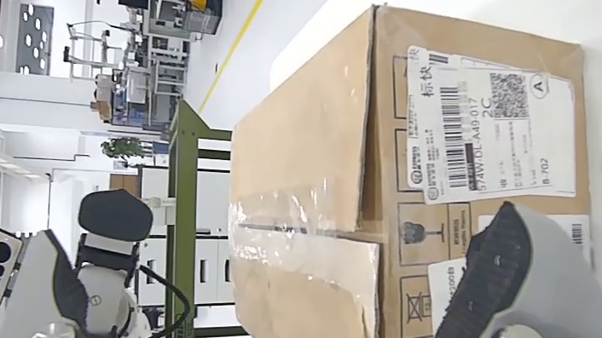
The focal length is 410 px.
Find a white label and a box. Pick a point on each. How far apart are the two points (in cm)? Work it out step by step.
White label: at (489, 129), depth ≈ 22.6 cm
Box: at (364, 186), depth ≈ 22.0 cm
Offset in the image plane ≈ 8.1 cm
Depth offset = 22.6 − 22.0 = 0.6 cm
Straight-line distance = √(offset in the image plane² + depth offset²) = √(8.1² + 0.6²) = 8.1 cm
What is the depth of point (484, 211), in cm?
22.3
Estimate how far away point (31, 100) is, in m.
5.355
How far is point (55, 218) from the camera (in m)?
6.200
